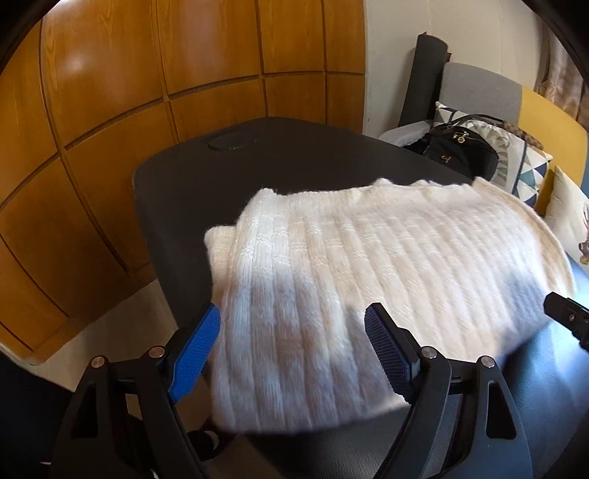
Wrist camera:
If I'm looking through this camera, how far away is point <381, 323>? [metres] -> 0.094
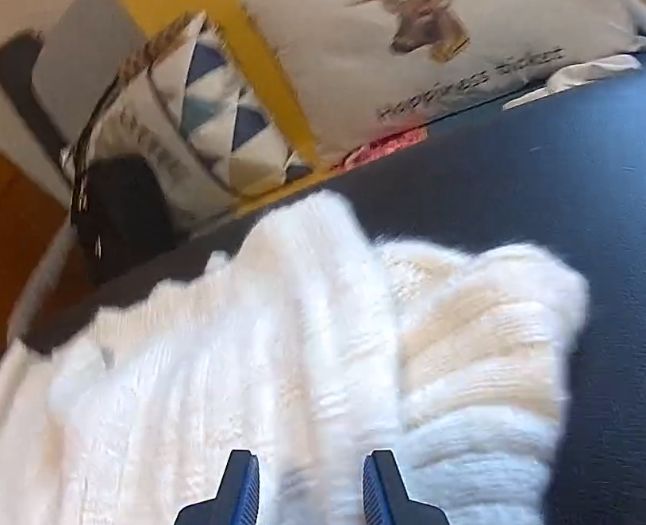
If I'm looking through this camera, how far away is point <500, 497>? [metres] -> 0.112
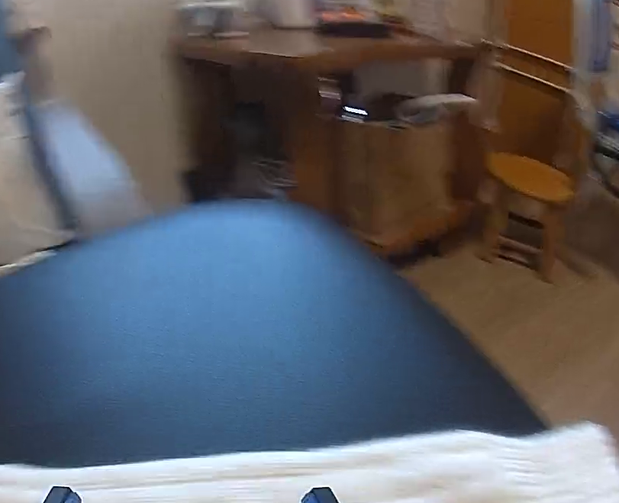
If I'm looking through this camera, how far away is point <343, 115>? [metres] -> 0.839
